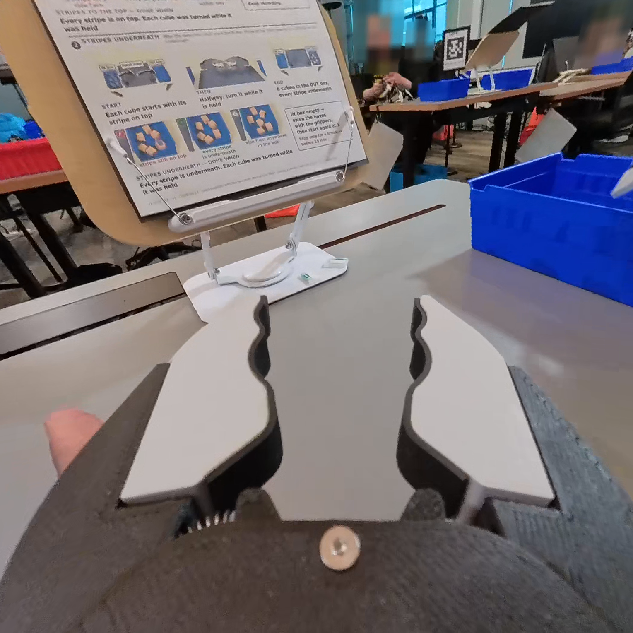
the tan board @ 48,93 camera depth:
32.1 cm
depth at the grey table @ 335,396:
30.7 cm
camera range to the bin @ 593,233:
33.5 cm
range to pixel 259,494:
6.1 cm
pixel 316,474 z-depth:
24.7 cm
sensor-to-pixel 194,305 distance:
48.4 cm
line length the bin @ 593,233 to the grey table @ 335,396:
32.7 cm
